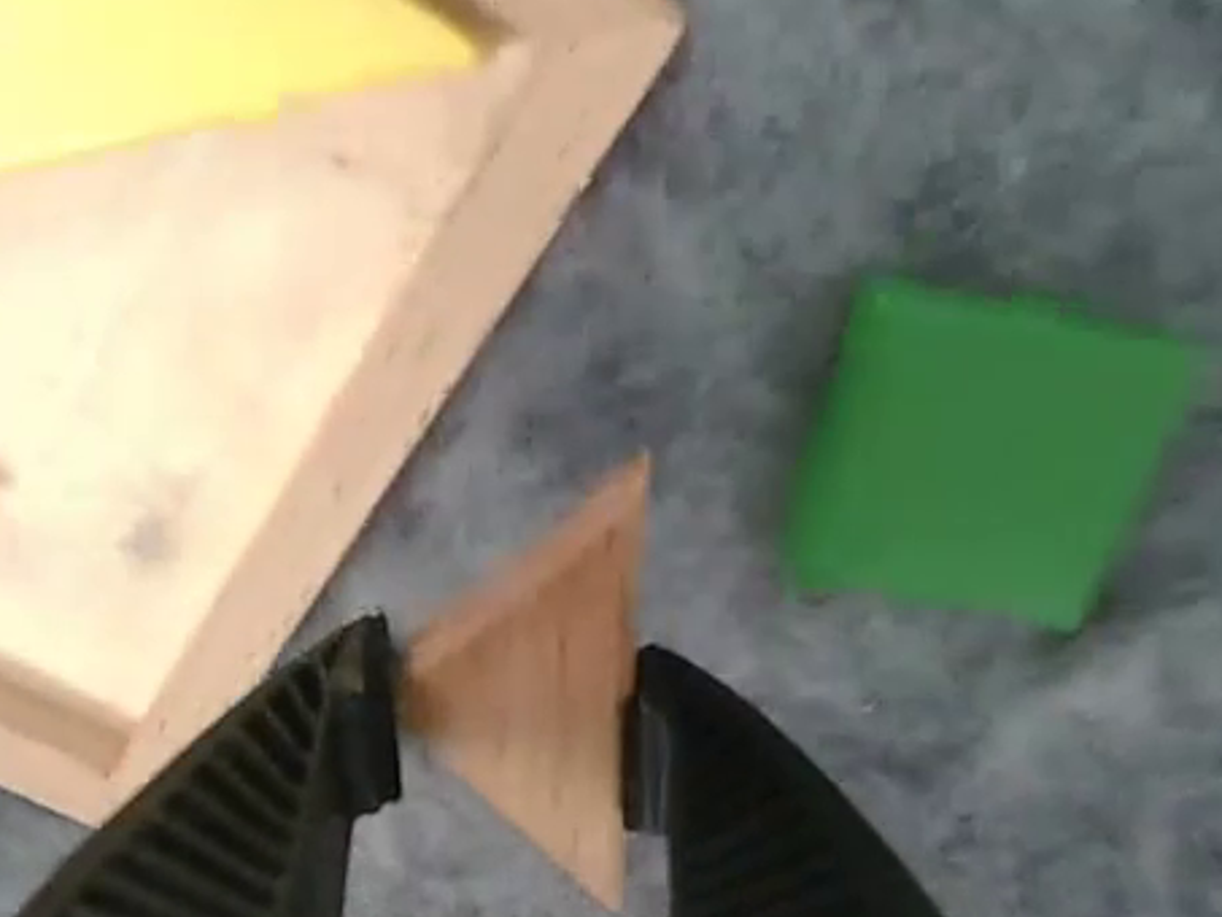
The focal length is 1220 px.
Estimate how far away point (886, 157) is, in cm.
12.8
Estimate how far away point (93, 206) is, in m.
0.133
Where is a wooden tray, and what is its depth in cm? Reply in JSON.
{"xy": [179, 467], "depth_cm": 14.7}
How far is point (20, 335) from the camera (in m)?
0.140
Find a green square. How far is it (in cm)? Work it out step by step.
Location: (988, 438)
Endpoints: (821, 415), (1136, 509)
Size in the image = √((1136 − 821)² + (509 − 415)²) = 329 px
Real size ≈ 3.6 cm
Distance = focal length × real size ÷ size in the image = 1220 × 3.6 ÷ 329 = 13.3 cm
